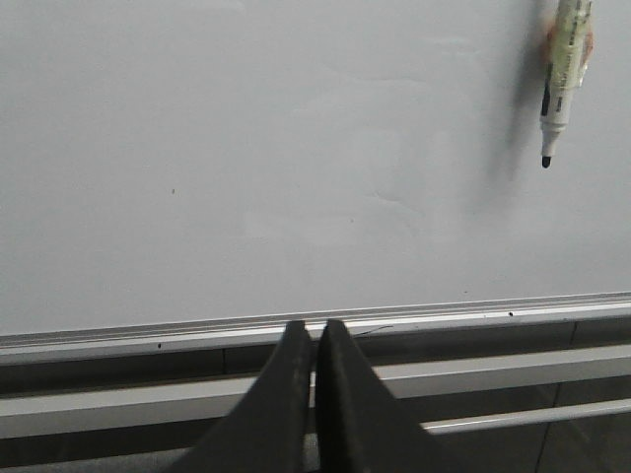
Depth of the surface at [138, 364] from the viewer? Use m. About 0.31 metres from the camera.
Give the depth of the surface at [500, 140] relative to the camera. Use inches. Depth: 11 inches.
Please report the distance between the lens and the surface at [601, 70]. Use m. Depth: 0.28 metres.
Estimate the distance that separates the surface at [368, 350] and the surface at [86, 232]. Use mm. Somewhere around 196 millimetres.
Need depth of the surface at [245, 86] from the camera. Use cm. I'd estimate 25 centimetres.
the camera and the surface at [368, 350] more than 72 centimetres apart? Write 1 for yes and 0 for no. 0
